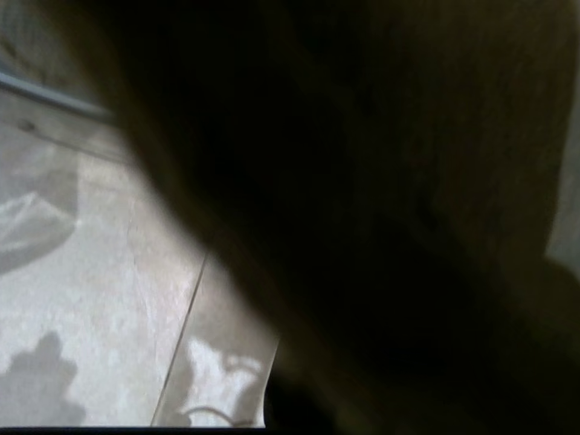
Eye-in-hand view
The spot at (x=135, y=373) closer than 8.6 in to the lens?
Answer: No
The spot at (x=232, y=362) closer than 10 in to the lens?
Answer: No
The spot at (x=9, y=231) closer than 10 in to the lens?
Answer: No
